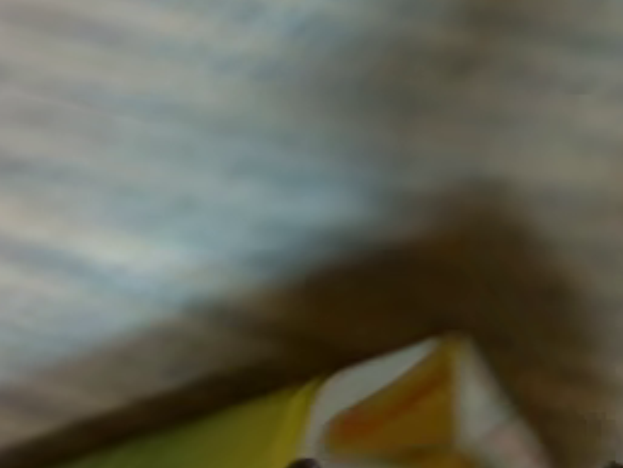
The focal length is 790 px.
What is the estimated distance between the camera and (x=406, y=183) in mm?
117

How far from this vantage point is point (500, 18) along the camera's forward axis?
0.340 ft

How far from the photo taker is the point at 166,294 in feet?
0.44

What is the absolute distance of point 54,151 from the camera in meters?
0.12

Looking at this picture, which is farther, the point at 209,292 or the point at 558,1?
the point at 209,292

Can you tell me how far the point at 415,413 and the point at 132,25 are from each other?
66mm

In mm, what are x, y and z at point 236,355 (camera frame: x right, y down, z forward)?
(-12, 20, 137)

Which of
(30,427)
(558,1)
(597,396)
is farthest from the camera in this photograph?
(30,427)

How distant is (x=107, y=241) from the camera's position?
0.429 feet

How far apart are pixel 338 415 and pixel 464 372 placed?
0.77 inches

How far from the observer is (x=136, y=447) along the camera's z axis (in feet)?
0.46

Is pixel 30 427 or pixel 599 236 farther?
pixel 30 427

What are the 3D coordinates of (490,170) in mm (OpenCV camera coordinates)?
(27, -9, 114)

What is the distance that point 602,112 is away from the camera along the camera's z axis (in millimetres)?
107

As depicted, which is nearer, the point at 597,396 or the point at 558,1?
the point at 558,1

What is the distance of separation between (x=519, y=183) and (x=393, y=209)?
19 mm

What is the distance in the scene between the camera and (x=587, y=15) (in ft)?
0.33

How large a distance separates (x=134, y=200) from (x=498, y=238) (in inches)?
2.20

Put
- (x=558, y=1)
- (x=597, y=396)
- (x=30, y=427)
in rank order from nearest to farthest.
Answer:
(x=558, y=1)
(x=597, y=396)
(x=30, y=427)

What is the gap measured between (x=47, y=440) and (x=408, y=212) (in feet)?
0.26

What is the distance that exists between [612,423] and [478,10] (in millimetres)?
75

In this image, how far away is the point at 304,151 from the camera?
0.12 m

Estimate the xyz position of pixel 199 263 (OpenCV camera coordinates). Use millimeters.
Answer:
(-17, 5, 130)
